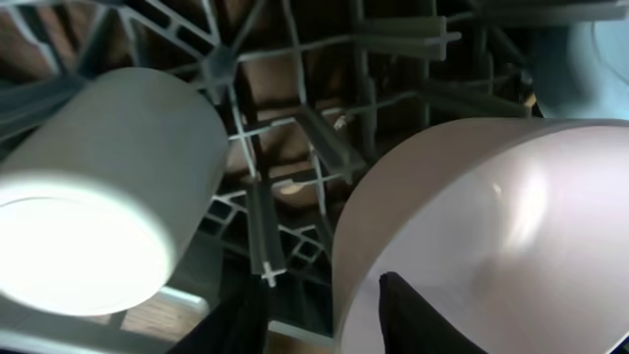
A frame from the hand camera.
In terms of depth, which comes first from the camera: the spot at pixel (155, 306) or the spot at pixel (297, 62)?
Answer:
the spot at pixel (155, 306)
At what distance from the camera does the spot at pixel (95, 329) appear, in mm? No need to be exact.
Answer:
122mm
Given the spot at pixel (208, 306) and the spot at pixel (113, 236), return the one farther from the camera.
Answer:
the spot at pixel (208, 306)
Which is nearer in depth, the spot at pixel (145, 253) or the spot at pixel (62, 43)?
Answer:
the spot at pixel (145, 253)
